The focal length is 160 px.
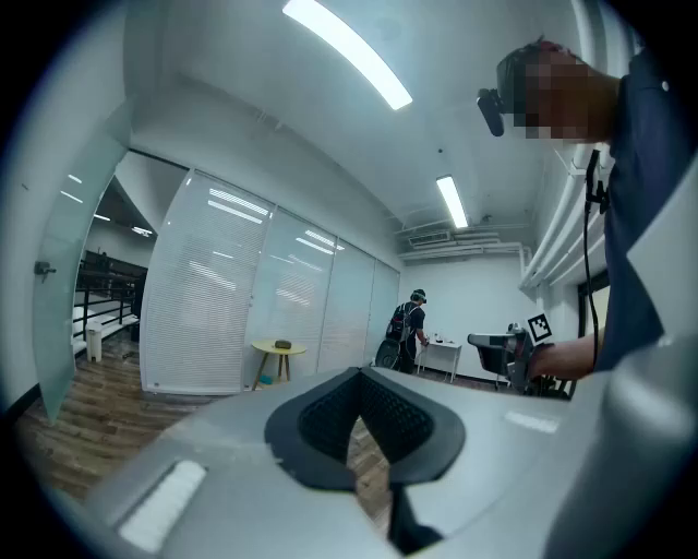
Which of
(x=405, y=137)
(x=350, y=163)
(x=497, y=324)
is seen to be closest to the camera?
(x=405, y=137)

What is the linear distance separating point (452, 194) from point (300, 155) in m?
2.476

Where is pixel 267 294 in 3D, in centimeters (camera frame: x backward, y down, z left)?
(-206.9, 17.2, 114.9)

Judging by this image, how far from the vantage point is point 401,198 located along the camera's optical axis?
3.145 metres

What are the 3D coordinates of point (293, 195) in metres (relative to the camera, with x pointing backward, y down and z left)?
(-2.266, -1.305, 0.901)

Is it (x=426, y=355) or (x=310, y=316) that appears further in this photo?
(x=426, y=355)

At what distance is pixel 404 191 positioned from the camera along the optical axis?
293.1cm

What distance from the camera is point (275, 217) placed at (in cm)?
212.0

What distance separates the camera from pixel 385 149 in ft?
6.867

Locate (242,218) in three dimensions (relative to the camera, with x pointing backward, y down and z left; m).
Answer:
(-1.792, -0.797, 1.402)

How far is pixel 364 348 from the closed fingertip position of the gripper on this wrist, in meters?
3.766

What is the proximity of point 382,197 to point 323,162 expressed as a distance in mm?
1372

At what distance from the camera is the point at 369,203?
365.7cm

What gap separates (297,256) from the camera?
2400 millimetres

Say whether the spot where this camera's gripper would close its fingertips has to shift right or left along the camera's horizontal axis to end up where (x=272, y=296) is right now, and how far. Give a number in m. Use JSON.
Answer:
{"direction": "left", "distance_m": 1.117}

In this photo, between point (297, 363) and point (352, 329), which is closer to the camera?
point (297, 363)

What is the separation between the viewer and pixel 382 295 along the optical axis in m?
4.073

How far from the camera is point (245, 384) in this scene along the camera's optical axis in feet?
5.758

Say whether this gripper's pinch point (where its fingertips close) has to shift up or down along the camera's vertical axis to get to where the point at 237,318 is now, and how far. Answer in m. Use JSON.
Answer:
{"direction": "down", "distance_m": 0.399}

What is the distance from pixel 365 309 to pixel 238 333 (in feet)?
8.220

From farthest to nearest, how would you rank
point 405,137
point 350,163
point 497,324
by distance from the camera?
point 497,324 > point 350,163 > point 405,137

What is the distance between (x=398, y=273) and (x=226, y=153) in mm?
4597

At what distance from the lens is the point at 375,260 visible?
12.664ft

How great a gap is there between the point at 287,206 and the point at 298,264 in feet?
2.883

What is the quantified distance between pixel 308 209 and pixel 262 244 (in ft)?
3.106

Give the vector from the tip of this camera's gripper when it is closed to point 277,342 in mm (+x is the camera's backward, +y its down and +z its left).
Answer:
(-1625, 646, 876)

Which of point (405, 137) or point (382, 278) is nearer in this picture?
point (405, 137)
